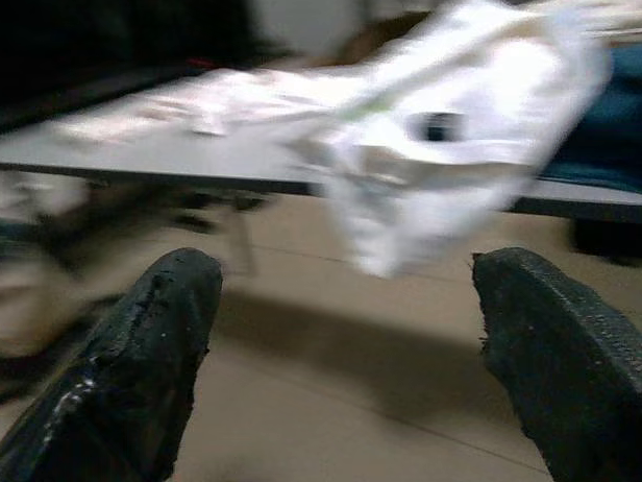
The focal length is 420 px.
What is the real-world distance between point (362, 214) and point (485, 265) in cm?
28.9

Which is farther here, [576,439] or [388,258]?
[388,258]

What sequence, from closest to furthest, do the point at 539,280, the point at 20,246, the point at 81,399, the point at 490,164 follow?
the point at 81,399, the point at 539,280, the point at 490,164, the point at 20,246

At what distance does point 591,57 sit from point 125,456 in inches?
15.29

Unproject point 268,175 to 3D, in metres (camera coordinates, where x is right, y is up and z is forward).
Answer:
(-0.057, 0.071, 0.456)

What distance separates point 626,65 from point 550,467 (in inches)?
13.15

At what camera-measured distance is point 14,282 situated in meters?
0.84

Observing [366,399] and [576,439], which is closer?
[576,439]

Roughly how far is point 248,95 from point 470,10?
0.40 metres

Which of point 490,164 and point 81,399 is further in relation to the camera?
point 490,164

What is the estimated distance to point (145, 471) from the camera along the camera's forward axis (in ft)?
0.21

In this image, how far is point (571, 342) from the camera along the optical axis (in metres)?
0.07

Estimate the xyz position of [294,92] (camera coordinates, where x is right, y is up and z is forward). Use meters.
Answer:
(-0.045, 0.255, 0.717)

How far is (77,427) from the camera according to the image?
0.179ft

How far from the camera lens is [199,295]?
8.6 cm

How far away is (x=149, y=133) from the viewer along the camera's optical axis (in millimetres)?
756

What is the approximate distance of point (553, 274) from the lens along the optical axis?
3.03 inches

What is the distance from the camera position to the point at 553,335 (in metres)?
0.07

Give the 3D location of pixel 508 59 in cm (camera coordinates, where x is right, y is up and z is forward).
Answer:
(14.9, 14.4, 33.2)

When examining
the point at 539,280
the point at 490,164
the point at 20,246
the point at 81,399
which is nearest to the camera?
the point at 81,399

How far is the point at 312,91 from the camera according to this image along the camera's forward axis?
0.71 m

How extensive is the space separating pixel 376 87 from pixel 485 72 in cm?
9.1
